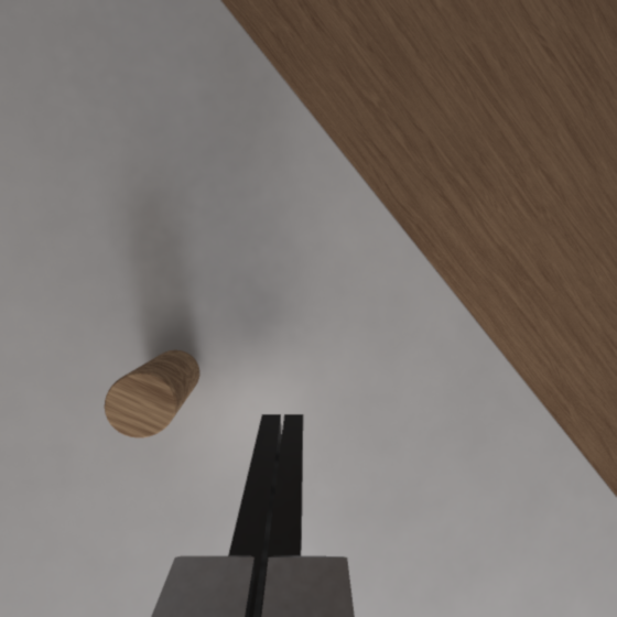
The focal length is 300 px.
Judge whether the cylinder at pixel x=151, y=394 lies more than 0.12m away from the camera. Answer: Yep.
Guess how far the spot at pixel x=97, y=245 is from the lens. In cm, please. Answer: Roughly 21.1cm.
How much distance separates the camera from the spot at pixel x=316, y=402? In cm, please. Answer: Roughly 24.2cm.
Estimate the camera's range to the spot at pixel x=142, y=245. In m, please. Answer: Roughly 0.216m.
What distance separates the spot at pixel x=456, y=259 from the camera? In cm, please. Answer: Roughly 108.8cm.
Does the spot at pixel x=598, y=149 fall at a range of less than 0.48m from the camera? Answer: Nope.
